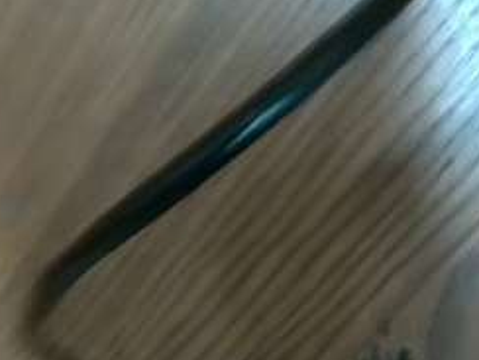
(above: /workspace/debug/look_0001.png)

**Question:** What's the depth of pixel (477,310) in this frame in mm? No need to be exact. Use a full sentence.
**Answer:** Pixel (477,310) sits 167 millimetres from the camera.

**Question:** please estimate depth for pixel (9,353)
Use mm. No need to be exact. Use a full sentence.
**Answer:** Pixel (9,353) has a depth from the camera of 197 millimetres.

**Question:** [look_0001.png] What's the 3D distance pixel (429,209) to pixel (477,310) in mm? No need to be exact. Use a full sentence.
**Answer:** The distance from pixel (429,209) to pixel (477,310) is 26 millimetres.

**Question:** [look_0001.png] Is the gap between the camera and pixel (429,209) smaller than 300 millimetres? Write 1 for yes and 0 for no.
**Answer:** 1

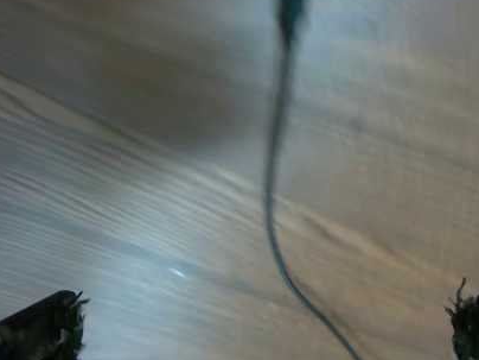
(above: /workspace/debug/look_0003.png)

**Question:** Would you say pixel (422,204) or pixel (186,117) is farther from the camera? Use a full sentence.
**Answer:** Comparing pixel (186,117) and pixel (422,204), the more distant object is pixel (422,204).

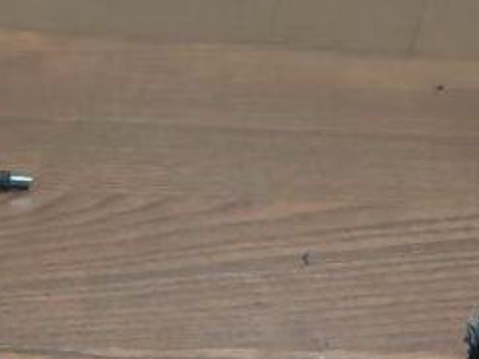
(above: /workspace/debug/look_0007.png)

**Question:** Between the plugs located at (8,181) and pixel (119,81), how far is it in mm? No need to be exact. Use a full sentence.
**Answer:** The plugs located at (8,181) lie at a distance from pixel (119,81) of about 171 millimetres.

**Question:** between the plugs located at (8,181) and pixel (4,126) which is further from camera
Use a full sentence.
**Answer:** Checking the plugs located at (8,181) against pixel (4,126), the farther from the camera turns out to be pixel (4,126).

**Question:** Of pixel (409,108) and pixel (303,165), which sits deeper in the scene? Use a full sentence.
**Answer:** Of pixel (409,108) and pixel (303,165), the one with the larger depth is pixel (409,108).

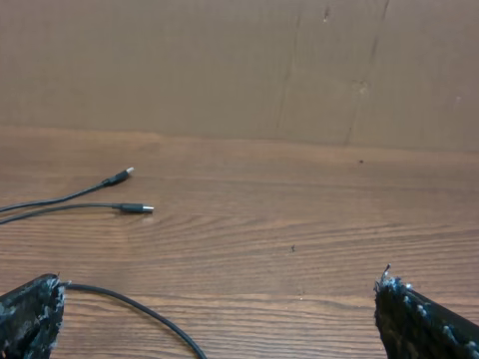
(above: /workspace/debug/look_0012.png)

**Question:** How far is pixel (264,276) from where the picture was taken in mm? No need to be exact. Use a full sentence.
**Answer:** From where the picture was taken, pixel (264,276) is about 331 millimetres away.

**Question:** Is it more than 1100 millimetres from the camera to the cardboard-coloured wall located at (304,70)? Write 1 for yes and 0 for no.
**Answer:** 0

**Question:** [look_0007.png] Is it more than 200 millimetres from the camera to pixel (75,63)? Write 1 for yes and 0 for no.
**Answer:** 1

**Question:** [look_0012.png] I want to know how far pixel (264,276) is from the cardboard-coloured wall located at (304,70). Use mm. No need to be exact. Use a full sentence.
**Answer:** Measured point to point, pixel (264,276) and the cardboard-coloured wall located at (304,70) are 400 millimetres apart.

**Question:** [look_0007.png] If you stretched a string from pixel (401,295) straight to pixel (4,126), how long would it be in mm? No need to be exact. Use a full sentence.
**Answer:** Between pixel (401,295) and pixel (4,126), the distance is 287 millimetres.

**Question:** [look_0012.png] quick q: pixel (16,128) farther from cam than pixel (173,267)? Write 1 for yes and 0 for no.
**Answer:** 1

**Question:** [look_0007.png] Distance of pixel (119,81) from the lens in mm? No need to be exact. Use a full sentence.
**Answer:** The range from the camera to pixel (119,81) is 527 millimetres.

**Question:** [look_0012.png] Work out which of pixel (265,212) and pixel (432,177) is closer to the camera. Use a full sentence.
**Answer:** From the camera's viewpoint, the closer of pixel (265,212) and pixel (432,177) is pixel (265,212).

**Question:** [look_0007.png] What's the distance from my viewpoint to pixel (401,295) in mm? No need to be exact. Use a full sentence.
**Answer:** Looking through the camera, pixel (401,295) is about 369 millimetres away.

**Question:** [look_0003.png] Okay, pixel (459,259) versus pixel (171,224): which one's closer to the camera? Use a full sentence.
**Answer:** Comparing pixel (459,259) with pixel (171,224), the nearer to the camera is pixel (171,224).

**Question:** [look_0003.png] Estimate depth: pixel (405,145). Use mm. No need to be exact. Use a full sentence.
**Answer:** By my estimate, pixel (405,145) is 247 millimetres from the camera.

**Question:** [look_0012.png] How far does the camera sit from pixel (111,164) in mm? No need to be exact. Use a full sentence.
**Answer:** The range from the camera to pixel (111,164) is 489 millimetres.

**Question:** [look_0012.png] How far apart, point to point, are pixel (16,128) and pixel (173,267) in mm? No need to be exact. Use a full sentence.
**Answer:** The estimated distance from pixel (173,267) to pixel (16,128) is 446 millimetres.

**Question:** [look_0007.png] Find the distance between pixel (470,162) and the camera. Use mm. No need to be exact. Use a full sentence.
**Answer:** Pixel (470,162) lies at roughly 501 millimetres from the camera.

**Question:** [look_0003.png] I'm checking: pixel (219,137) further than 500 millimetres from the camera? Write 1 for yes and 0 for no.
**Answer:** 0

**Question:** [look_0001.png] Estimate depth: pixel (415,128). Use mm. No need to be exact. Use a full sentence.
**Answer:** Pixel (415,128) appears at a camera distance of 162 millimetres.

